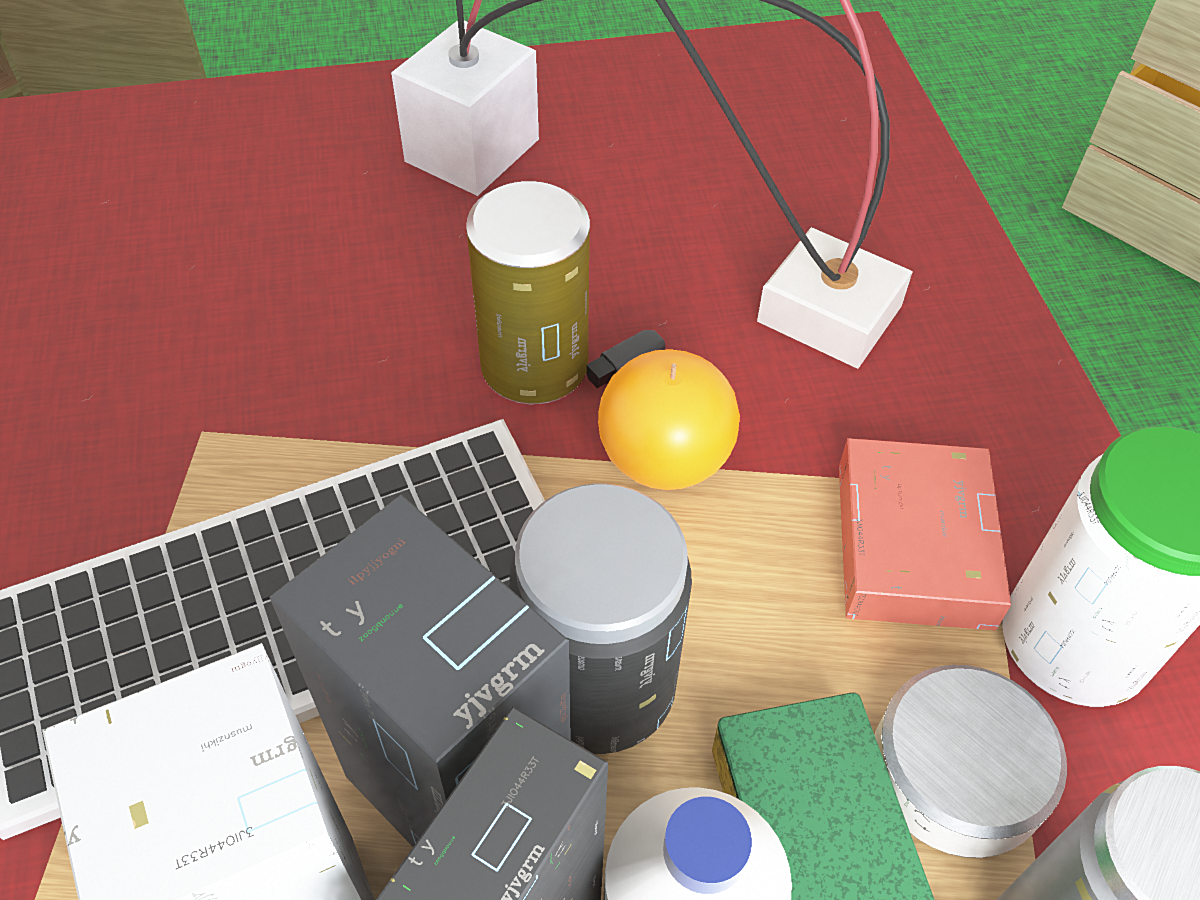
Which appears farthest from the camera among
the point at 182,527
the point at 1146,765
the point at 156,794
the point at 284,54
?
the point at 284,54

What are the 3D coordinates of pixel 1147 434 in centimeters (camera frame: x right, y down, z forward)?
(24.2, -0.7, 52.0)

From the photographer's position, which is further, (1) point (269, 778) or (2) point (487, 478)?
(2) point (487, 478)

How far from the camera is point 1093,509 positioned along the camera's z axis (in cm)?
51.4

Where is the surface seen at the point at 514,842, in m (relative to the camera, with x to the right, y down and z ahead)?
(-0.027, 0.122, 0.365)

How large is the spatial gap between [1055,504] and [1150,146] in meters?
1.536

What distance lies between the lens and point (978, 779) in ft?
1.752

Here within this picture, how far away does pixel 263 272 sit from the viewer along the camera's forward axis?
2.525 feet

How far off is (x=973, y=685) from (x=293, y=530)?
357mm

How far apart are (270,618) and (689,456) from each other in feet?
0.761

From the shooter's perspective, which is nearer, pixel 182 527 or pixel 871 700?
pixel 871 700

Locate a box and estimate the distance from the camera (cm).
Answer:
(417,660), 41.0 cm

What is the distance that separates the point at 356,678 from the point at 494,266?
0.275m

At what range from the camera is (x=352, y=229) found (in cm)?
79.5

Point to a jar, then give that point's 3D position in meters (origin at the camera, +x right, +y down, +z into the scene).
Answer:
[609,605], at (0.004, 0.064, 0.479)

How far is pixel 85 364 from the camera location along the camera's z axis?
2.363 ft

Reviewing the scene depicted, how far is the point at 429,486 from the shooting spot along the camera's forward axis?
0.648 m

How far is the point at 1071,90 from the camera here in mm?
2380

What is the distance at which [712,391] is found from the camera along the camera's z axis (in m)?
0.627
